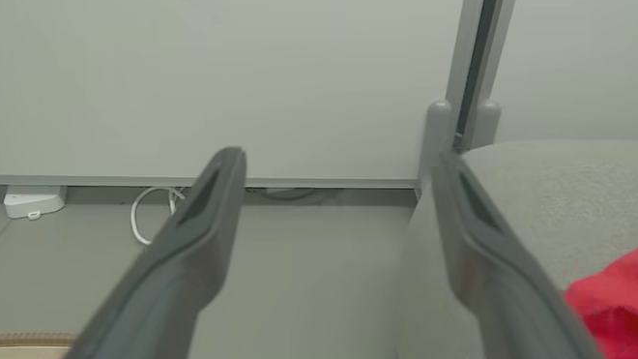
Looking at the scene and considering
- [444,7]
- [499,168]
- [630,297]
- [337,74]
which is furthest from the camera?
[337,74]

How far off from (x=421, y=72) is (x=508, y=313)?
2.239 ft

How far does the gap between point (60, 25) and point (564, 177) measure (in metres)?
0.681

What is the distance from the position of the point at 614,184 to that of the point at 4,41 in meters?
0.798

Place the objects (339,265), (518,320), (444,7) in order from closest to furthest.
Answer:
1. (518,320)
2. (444,7)
3. (339,265)

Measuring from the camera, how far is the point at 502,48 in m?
0.688

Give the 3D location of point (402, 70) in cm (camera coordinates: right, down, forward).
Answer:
(12.8, -16.9, 71.1)

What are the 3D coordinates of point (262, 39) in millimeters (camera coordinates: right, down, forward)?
(-83, -206, 682)

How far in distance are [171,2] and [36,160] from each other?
387 millimetres

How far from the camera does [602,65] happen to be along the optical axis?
698 millimetres

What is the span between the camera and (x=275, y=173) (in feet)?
2.744

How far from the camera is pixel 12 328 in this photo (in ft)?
2.274

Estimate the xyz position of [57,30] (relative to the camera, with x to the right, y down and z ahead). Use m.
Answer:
(-0.377, -0.215, 0.675)

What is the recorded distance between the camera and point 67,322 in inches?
27.63

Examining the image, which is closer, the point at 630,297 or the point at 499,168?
the point at 630,297

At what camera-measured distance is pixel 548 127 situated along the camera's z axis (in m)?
0.773

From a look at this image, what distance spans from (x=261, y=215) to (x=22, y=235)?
15.99 inches

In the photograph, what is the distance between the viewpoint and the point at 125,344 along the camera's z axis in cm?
6.6

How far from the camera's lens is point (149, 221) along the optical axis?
2.826ft

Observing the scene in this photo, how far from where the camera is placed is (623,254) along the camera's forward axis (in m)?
0.321

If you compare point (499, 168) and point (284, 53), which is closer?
point (499, 168)

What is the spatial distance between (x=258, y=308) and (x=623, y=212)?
20.60 inches

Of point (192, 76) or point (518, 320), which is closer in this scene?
point (518, 320)
